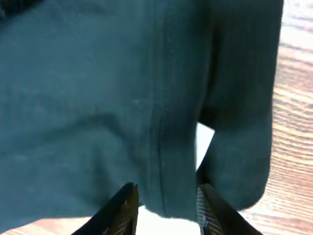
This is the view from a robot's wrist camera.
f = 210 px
point-to-point distance point (141,62)–the cloth at (78,98) ... 6.0 centimetres
distance between point (211,38) and point (267,142) ... 7.8 centimetres
the cloth at (78,98) depth (from camera) ... 16.7 centimetres
point (141,62) distance from viewpoint ... 14.7 centimetres
dist point (76,74) to point (127,146) ... 6.8 centimetres
